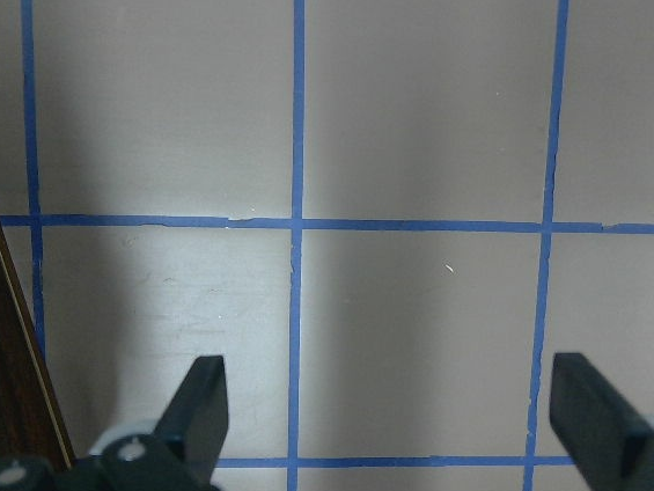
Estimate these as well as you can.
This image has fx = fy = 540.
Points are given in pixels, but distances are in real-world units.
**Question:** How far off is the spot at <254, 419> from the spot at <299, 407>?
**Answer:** 4.5 cm.

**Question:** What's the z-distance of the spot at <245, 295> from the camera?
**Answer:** 51.3 cm.

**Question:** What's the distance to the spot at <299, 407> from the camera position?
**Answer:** 53.0 cm.

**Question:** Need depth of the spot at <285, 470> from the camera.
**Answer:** 54.0 cm.

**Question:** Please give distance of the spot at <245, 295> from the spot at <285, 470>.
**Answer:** 18.1 cm.

